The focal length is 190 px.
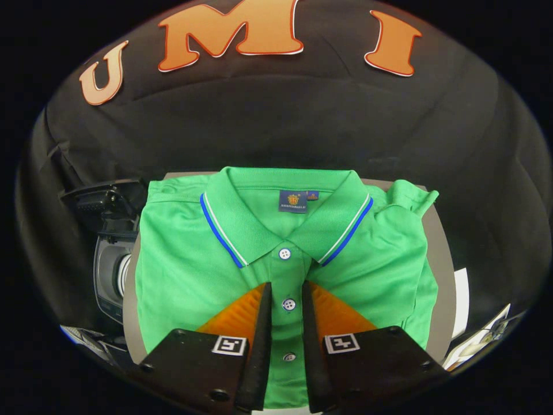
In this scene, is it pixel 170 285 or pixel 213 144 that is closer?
pixel 170 285

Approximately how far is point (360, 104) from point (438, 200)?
79.4 centimetres

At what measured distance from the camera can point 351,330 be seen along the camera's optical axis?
0.07 m

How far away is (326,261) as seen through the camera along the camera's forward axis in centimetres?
15.7

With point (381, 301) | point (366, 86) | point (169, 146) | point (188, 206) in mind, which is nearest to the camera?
point (381, 301)

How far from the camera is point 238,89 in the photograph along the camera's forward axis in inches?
15.77

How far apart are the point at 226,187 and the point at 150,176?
0.79 meters

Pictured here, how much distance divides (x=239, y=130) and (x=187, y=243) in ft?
1.58

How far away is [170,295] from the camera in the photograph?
14.0cm

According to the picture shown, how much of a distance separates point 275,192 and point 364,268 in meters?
0.13

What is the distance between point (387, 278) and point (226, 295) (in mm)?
150

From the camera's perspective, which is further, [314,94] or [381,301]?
[314,94]

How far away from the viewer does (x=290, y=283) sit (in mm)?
142

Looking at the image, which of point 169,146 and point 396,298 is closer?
point 396,298

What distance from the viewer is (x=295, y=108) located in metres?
0.46

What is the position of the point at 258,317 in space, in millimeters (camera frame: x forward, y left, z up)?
(94, 12, -77)

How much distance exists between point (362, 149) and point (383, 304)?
0.60 meters

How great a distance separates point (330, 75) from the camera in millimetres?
346

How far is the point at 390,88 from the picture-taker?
1.109 ft

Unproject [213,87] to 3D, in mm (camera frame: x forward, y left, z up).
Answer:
(385, 182, 383)

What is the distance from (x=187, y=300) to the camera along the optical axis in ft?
0.45

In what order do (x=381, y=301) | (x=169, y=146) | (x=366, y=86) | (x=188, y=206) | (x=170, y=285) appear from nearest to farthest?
(x=381, y=301) < (x=170, y=285) < (x=188, y=206) < (x=366, y=86) < (x=169, y=146)

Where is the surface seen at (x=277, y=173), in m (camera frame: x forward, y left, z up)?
(0.216, -0.001, 0.046)
